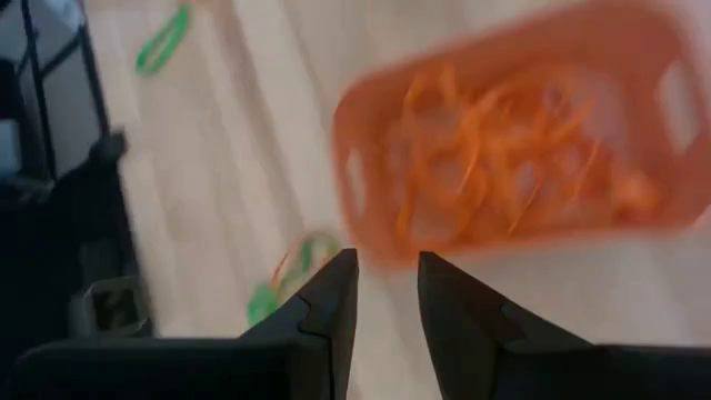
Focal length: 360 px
measured fingertip distance to the orange plastic basket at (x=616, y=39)	15 cm.
